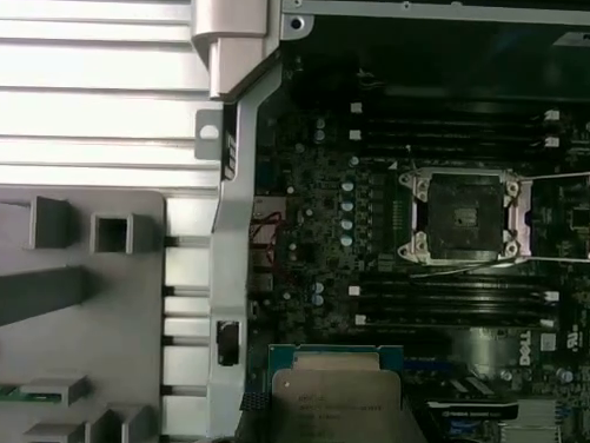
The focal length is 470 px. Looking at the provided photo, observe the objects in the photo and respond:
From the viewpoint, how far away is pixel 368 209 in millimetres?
356

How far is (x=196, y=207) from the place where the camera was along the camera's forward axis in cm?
38.0

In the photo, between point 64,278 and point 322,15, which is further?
point 64,278

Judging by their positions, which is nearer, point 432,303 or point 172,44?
point 432,303

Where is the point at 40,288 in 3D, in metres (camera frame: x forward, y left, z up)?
(0.312, 0.169, -0.044)

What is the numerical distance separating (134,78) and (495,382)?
37.4cm

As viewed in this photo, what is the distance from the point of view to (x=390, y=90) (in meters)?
0.350

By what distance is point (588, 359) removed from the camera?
35.2cm

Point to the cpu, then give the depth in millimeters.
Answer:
[333,428], 151 millimeters

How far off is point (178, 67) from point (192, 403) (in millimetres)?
271

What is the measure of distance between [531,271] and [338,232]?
0.500 ft

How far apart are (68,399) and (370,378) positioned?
287 mm

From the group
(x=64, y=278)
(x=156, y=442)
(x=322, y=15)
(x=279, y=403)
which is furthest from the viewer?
(x=156, y=442)

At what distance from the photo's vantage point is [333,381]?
5.96 inches

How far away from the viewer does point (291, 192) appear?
349 mm

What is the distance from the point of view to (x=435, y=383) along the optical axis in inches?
12.28

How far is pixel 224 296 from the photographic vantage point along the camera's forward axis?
0.207 metres

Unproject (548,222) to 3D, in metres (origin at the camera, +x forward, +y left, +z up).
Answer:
(0.355, -0.196, 0.000)
